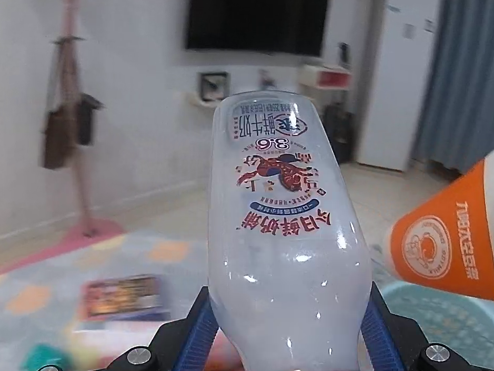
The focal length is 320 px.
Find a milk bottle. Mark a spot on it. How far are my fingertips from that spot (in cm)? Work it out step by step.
Where the fingertips would meet: at (289, 295), depth: about 13.1 cm
Milk bottle: at (284, 242), depth: about 10.4 cm
Ahead = object depth - fingertip depth = 10.4 - 13.1 = -2.7 cm
Right of the fingertips: about -0.1 cm
Down from the fingertips: about -2.5 cm
Distance = sqrt(ahead^2 + right^2 + down^2) = sqrt((-2.7)^2 + (-0.1)^2 + (-2.5)^2) = 3.7 cm
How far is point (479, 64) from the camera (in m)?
2.133
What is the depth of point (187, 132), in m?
1.797
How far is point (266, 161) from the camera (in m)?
0.124
